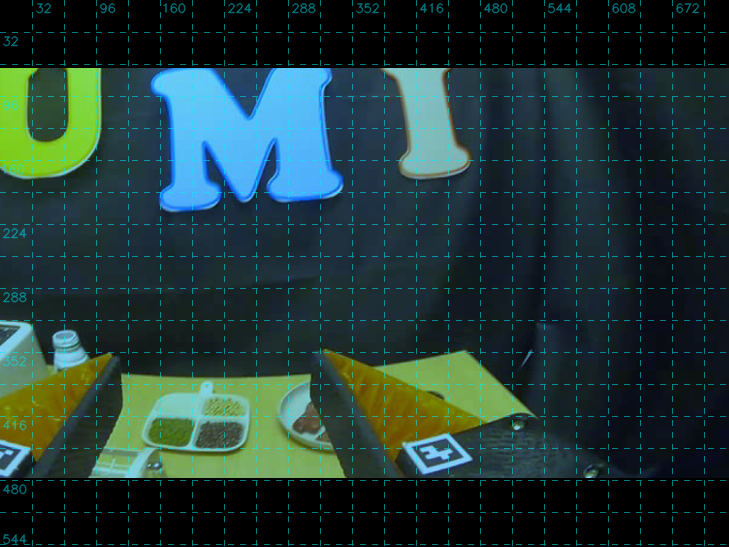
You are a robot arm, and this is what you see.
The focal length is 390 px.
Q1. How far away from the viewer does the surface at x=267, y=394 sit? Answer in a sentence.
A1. The camera is separated from the surface at x=267, y=394 by 659 millimeters.

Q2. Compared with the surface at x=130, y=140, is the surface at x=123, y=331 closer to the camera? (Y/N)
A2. N

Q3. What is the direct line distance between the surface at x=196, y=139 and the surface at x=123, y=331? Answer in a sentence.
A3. The straight-line distance between the surface at x=196, y=139 and the surface at x=123, y=331 is 463 millimeters.

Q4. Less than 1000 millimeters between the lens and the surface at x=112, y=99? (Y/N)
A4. Y

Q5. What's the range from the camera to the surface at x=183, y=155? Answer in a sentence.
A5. Measured from the camera, the surface at x=183, y=155 is 615 millimeters away.

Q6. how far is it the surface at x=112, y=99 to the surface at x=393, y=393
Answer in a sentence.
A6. The distance of the surface at x=112, y=99 from the surface at x=393, y=393 is about 731 millimeters.

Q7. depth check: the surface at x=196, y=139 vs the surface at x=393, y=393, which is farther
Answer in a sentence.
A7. Of the surface at x=196, y=139 and the surface at x=393, y=393, the one with the larger depth is the surface at x=196, y=139.

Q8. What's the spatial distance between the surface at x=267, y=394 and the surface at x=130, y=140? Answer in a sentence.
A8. The vector from the surface at x=267, y=394 to the surface at x=130, y=140 has a length of 585 millimeters.

